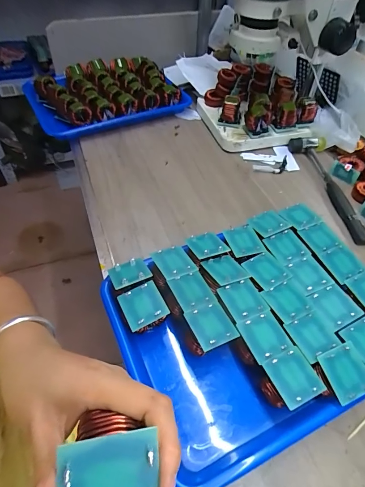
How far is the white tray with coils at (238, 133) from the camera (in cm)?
65.9
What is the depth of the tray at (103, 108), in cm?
69.7
